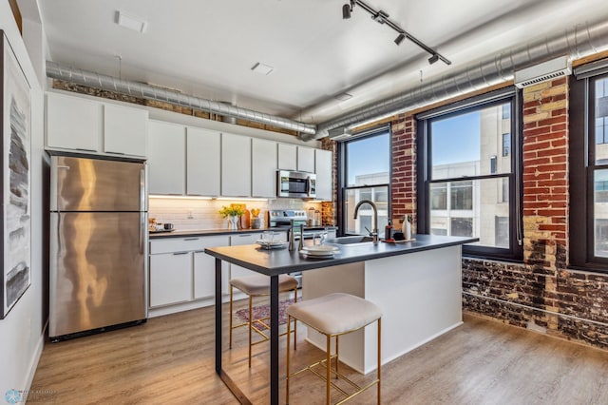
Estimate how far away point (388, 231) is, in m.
2.824
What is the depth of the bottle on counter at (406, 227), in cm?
283.2
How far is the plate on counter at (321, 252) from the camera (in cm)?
193.4
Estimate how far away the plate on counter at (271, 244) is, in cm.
231.8
